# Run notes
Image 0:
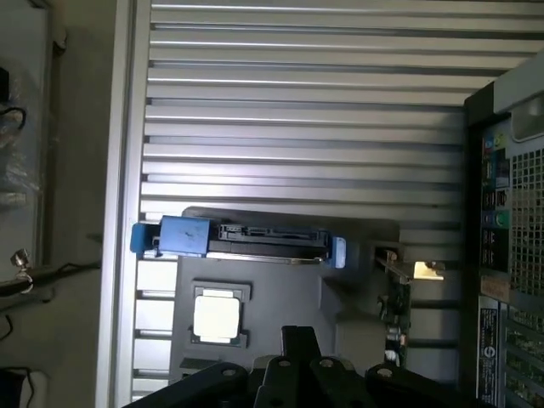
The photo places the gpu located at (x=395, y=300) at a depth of 0.27 m.
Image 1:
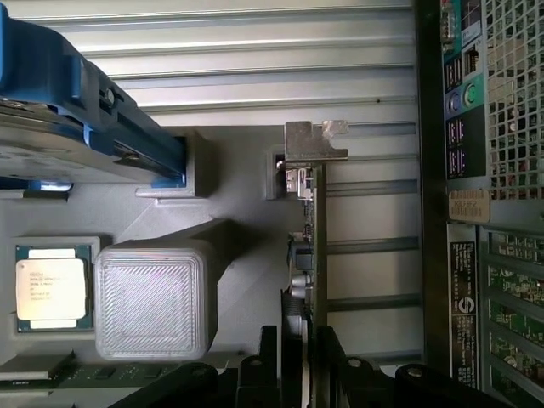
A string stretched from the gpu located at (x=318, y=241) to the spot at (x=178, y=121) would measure 0.14 m.
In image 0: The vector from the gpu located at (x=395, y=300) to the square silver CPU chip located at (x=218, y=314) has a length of 0.16 m.
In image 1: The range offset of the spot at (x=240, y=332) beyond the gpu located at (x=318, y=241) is 0.09 m.
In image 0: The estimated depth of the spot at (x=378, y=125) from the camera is 0.34 m.
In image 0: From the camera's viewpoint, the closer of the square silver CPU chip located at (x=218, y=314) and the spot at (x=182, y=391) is the spot at (x=182, y=391).
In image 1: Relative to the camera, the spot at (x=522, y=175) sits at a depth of 0.15 m.
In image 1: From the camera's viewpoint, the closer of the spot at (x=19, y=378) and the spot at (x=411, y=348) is the spot at (x=19, y=378).
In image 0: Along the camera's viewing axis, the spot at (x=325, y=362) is 0.11 m out.
